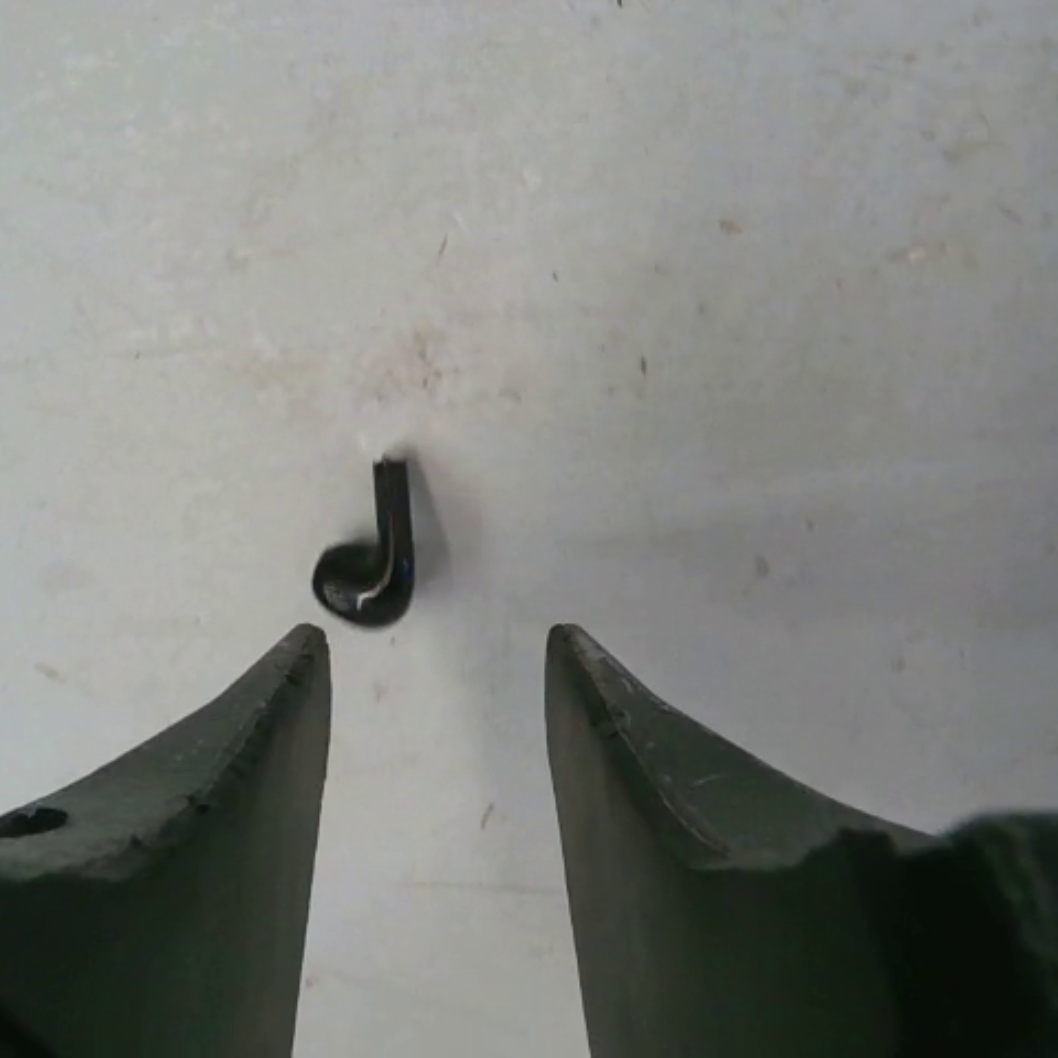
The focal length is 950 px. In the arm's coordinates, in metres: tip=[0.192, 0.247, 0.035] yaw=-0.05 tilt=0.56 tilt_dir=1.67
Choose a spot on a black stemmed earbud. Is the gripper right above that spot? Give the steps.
Black stemmed earbud: pixel (371, 567)
Where the gripper would land: (450, 571)
Offset right in the picture ≈ -0.014 m
Offset up in the picture ≈ 0.002 m
Picture right, in the arm's axes = (cos(yaw), sin(yaw)) = (cos(-0.05), sin(-0.05)) = (0.999, -0.050)
Picture up, in the arm's axes = (-sin(yaw), cos(yaw)) = (0.050, 0.999)
Move = offset right * picture right + offset up * picture up = -0.014 * (0.999, -0.050) + 0.002 * (0.050, 0.999) = (-0.014, 0.003) m
New position = tip + move = (0.192, 0.247) + (-0.014, 0.003) = (0.178, 0.250) m
Distance to move = sqrt((-0.014)^2 + 0.003^2) = 0.014 m
Lined up (within 0.02 m)? 0.014 < 0.02, so yes
